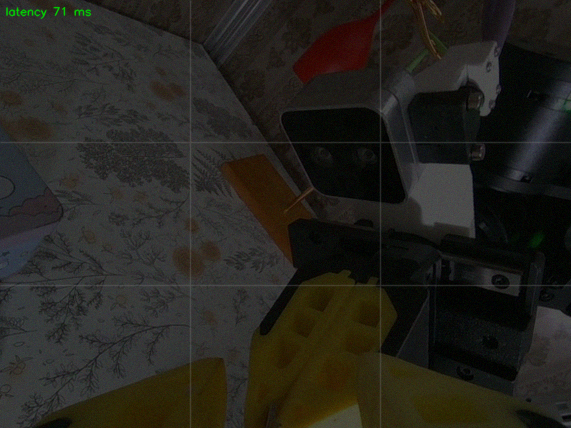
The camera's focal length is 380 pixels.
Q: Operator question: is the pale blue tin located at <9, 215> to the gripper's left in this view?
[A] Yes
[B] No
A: [A] Yes
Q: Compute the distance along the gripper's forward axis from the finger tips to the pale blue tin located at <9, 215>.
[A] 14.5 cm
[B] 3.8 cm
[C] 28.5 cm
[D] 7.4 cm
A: [A] 14.5 cm
